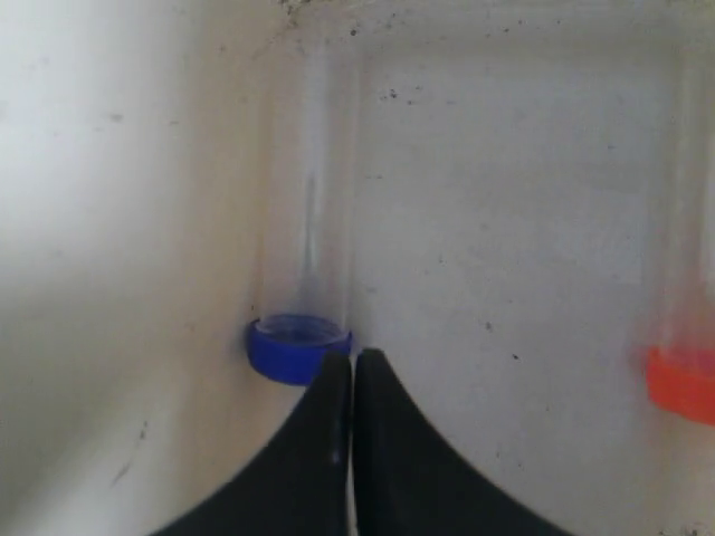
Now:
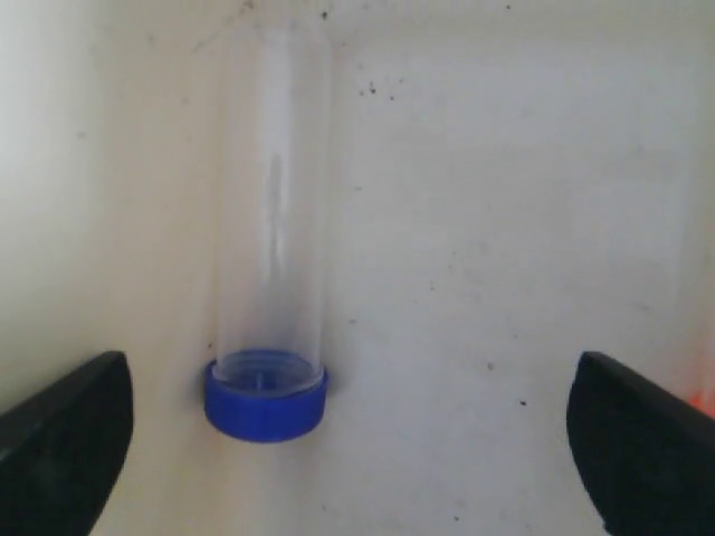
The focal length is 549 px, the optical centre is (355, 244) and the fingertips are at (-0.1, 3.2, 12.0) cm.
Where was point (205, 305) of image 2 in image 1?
[250, 274]
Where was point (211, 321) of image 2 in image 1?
[254, 289]
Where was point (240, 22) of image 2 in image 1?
[286, 36]
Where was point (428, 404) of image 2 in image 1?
[435, 357]
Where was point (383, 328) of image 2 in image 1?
[398, 294]
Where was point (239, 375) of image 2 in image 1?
[279, 332]
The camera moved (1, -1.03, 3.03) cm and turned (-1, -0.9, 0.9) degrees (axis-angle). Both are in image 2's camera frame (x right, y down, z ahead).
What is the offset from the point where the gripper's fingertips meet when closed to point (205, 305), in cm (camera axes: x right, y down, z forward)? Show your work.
Match in image 1: (250, 274)
Lens distortion: small
With the camera's turn undone = (250, 274) rotated by (1, 0.9, -0.9) degrees = (259, 266)
Parallax in x = 259 - 205 = 54 px
Pixels from centre = 259 - 355 = -96 px
Depth = (focal length × move right - pixels from centre × move ahead) / parallax = (549 × 1 - (-96) × 3.03) / 54 = (549 - (-290.88)) / 54 = 839.88 / 54 = 15.6 cm
Right of the camera = (x - centre x) × depth / focal length = (205 - 355) × 15.6 / 549 = -4.3 cm
Down from the camera = (y - centre y) × depth / focal length = (305 - 244) × 15.6 / 549 = 1.7 cm
Offset = (right, down, depth) - fingertips = (-4.3, 1.7, 15.6) - (-0.1, 3.2, 12.0) = (-4.2, -1.5, 3.6) cm
Between the fingers? no
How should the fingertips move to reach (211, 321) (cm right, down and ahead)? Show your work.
Match in image 1: (254, 289)
Lens distortion: small
With the camera's turn undone = (254, 289) rotated by (1, 0.9, -0.9) degrees = (264, 281)
Parallax in x = 264 - 211 = 53 px
Pixels from centre = 264 - 355 = -91 px
Depth = (focal length × move right - pixels from centre × move ahead) / parallax = (549 × 1 - (-91) × 3.03) / 53 = (549 - (-275.73)) / 53 = 824.73 / 53 = 15.6 cm
Right of the camera = (x - centre x) × depth / focal length = (211 - 355) × 15.6 / 549 = -4.1 cm
Down from the camera = (y - centre y) × depth / focal length = (321 - 244) × 15.6 / 549 = 2.2 cm
Offset = (right, down, depth) - fingertips = (-4.1, 2.2, 15.6) - (-0.1, 3.2, 12.0) = (-4.0, -1.0, 3.6) cm
Between the fingers? no
